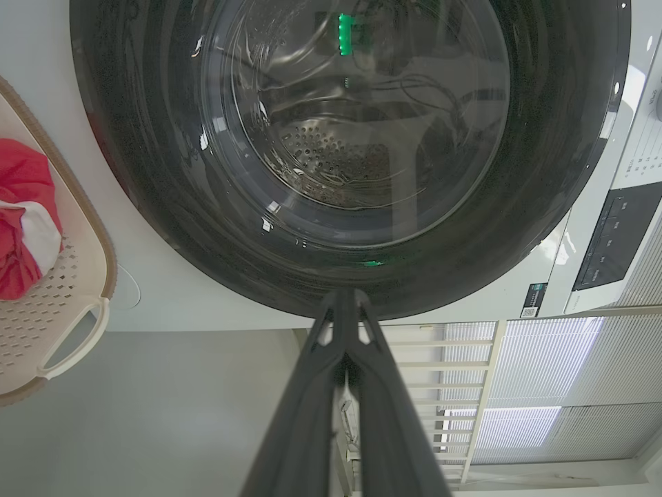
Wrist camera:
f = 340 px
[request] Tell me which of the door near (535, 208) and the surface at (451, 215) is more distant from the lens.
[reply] The surface at (451, 215)
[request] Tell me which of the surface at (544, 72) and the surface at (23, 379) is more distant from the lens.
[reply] The surface at (23, 379)
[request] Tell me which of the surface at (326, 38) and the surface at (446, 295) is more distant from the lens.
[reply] The surface at (446, 295)
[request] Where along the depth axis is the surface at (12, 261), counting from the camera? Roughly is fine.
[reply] 40 cm
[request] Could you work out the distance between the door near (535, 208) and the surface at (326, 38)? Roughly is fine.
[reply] 27 cm
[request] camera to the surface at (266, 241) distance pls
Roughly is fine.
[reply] 45 cm
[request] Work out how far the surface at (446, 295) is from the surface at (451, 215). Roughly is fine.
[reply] 10 cm
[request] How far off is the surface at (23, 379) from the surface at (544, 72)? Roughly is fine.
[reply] 61 cm
